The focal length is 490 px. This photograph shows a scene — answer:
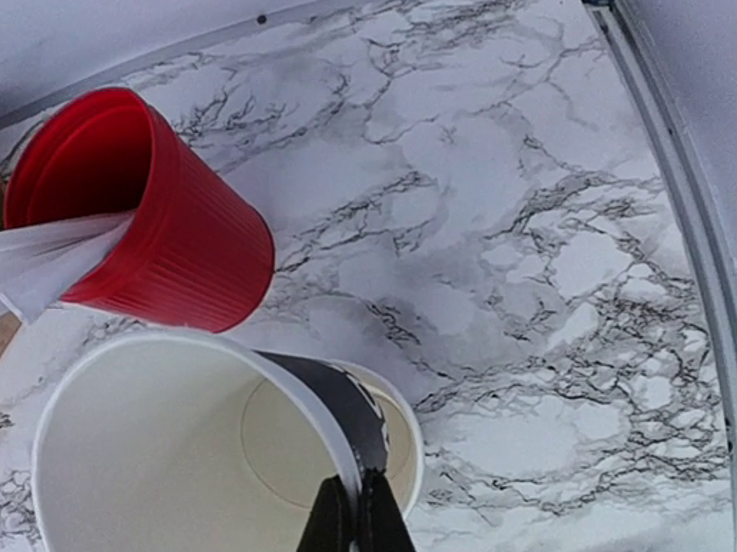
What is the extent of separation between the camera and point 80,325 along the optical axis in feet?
1.169

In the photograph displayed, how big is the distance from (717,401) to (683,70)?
0.887ft

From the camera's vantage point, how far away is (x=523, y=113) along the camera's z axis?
34.0cm

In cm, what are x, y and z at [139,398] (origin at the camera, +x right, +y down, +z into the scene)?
(-6.0, 3.3, 11.8)

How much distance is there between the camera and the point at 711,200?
1.090 feet

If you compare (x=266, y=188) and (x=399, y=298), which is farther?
(x=266, y=188)

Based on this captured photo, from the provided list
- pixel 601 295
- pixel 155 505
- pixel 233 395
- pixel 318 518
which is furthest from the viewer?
pixel 601 295

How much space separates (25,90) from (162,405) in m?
0.493

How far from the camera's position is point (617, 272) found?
30.3 cm

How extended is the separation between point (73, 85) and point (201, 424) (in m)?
0.456

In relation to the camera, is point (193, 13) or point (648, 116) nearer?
point (648, 116)

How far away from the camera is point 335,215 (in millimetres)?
343

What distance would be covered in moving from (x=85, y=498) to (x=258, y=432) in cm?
8.1

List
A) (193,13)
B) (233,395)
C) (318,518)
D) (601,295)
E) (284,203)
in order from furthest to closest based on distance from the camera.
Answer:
(193,13)
(284,203)
(601,295)
(233,395)
(318,518)

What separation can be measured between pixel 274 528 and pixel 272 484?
2.1 centimetres

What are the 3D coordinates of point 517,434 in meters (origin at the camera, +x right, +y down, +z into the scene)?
(0.093, 0.099, 0.290)

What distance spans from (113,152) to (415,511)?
285mm

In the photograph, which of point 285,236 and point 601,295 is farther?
point 285,236

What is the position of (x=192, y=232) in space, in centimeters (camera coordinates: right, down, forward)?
(-8.7, -2.1, 23.4)

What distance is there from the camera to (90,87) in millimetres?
423

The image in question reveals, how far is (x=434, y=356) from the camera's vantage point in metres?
0.310

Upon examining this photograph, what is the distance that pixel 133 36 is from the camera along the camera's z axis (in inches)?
15.85

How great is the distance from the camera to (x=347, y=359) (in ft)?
1.044
